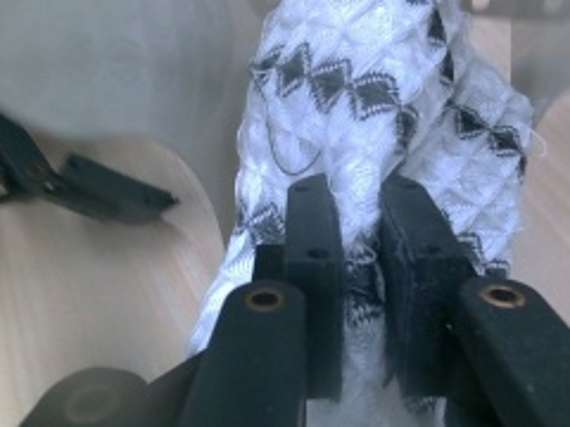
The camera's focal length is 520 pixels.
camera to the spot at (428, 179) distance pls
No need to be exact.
I'd estimate 11 cm.
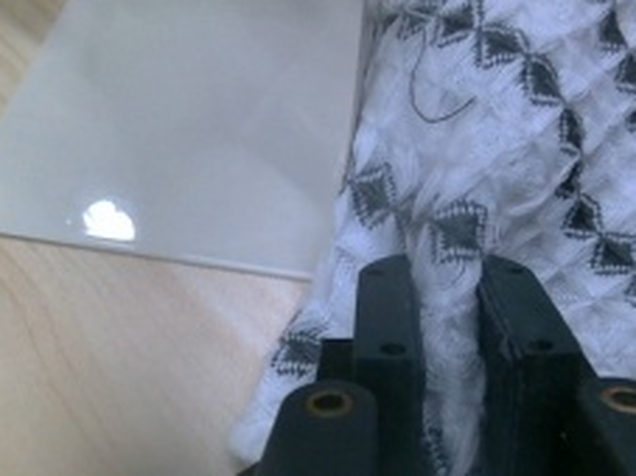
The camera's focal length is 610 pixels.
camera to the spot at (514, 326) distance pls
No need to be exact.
I'd estimate 8 cm.
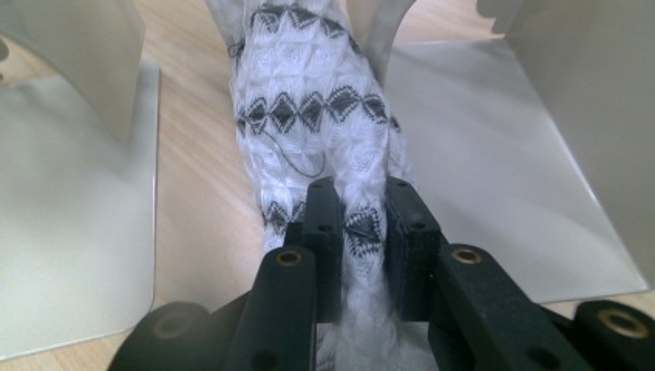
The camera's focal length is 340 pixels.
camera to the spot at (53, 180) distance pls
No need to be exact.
I'd estimate 14 cm.
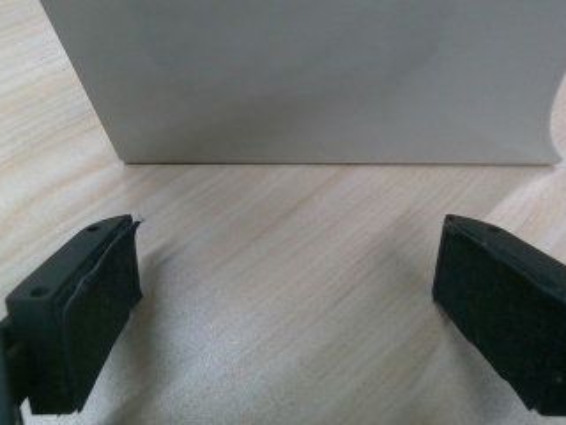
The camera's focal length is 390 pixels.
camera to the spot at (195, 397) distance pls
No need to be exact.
I'd estimate 10 cm.
